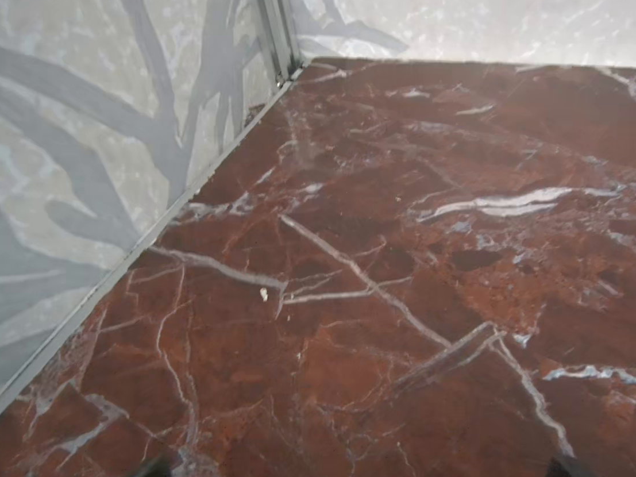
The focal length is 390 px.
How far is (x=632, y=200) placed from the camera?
216mm

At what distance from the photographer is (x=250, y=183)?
30.0cm

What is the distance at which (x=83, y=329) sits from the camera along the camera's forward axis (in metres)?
0.23

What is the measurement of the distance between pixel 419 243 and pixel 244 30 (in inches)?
12.94

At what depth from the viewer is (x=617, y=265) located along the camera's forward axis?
0.617ft

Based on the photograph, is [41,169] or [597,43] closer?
[41,169]

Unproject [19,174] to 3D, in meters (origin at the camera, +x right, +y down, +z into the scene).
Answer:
(-0.190, -0.037, 0.274)

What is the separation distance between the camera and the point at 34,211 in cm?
28.4

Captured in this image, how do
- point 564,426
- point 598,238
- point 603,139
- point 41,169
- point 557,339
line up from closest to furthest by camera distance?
point 564,426 → point 557,339 → point 598,238 → point 603,139 → point 41,169

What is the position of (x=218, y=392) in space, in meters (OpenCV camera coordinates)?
(-0.047, 0.069, 0.188)

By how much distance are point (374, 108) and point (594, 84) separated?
183mm

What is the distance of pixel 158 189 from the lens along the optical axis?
0.37 metres

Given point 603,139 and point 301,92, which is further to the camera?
point 301,92

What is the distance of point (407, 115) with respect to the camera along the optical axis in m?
0.32

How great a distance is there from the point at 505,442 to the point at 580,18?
0.37 m

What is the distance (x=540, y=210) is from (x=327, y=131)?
179mm

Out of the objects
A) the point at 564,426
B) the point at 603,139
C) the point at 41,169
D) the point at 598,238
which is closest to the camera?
the point at 564,426

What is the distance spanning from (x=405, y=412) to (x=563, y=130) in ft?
0.76

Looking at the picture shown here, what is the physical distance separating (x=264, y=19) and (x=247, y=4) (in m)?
0.02

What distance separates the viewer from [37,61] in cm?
27.5

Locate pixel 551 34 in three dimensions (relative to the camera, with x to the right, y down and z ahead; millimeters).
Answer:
(225, -182, 358)

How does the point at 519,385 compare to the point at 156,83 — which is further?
the point at 156,83

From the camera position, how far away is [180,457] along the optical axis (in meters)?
0.17
